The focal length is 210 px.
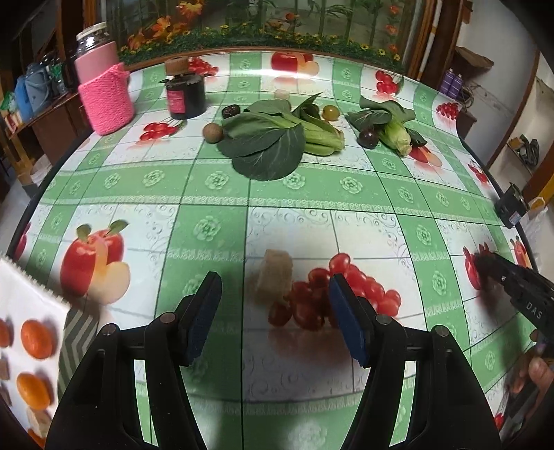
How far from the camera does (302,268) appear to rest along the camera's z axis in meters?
0.143

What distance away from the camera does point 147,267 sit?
133mm

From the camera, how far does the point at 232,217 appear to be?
0.164m

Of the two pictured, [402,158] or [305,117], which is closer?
[305,117]

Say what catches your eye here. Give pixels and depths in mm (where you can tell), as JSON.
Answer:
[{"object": "dark plum", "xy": [367, 138], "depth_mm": 233}, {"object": "tan cube", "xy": [275, 277], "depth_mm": 114}, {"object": "tray", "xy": [37, 305]}, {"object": "desk", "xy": [215, 180], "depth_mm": 185}, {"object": "brown fruit", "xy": [212, 132], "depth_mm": 207}]

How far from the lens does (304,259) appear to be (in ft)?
0.484

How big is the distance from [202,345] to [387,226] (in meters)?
0.169

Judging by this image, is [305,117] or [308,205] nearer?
[308,205]

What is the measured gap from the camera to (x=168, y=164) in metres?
0.196

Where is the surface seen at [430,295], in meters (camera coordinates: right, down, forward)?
(0.128, 0.057, 0.135)

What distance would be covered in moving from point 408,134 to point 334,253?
0.710 feet

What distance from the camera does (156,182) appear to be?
0.180 m

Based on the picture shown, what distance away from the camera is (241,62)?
309mm

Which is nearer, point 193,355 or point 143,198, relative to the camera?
point 193,355

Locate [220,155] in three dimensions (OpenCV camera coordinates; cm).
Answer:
(-5.6, -7.4, 20.7)

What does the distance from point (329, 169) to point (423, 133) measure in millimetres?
293

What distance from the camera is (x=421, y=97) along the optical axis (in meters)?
0.323

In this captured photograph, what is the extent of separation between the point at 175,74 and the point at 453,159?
480 millimetres
